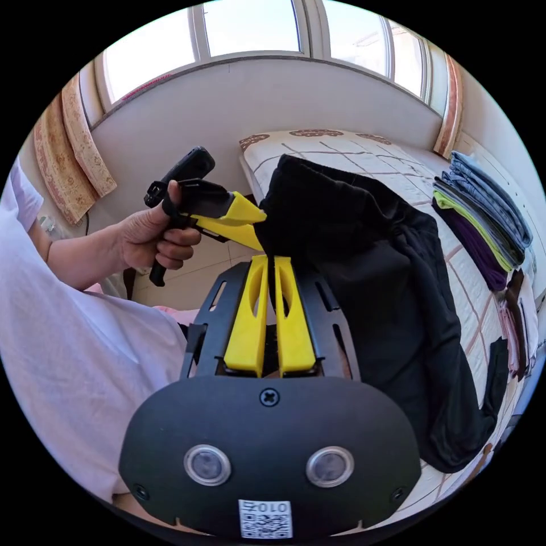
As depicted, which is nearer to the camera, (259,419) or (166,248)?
(259,419)

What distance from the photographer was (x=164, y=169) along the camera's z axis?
2.353 feet

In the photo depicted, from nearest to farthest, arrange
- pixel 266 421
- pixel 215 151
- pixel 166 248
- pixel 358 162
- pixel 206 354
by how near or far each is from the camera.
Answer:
pixel 266 421 < pixel 206 354 < pixel 166 248 < pixel 358 162 < pixel 215 151

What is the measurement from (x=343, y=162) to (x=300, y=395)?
0.63 m

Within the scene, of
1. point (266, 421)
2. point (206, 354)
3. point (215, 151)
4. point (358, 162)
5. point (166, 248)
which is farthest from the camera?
point (215, 151)

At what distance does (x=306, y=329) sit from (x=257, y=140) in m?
0.89

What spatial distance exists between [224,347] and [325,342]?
0.05 m

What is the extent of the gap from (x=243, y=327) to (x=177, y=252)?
13.8 cm

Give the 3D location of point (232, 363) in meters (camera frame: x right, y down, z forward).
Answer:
(-0.016, 0.035, 0.061)

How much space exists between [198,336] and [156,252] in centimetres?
15.9

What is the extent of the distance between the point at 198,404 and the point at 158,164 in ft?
3.89

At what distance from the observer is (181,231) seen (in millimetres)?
154

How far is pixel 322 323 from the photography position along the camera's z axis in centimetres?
7.5

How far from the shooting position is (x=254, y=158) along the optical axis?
52.8 centimetres

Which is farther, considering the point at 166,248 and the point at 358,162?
the point at 358,162

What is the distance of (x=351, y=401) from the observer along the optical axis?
0.04 metres

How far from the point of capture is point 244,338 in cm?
7.0

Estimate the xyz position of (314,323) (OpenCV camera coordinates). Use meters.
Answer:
(0.021, 0.022, 0.075)

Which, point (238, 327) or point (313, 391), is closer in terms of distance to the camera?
point (313, 391)

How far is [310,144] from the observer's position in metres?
0.54

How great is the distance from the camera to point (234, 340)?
0.07m

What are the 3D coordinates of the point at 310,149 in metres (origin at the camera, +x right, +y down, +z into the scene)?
(0.152, -0.511, 0.494)

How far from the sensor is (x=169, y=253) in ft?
0.51
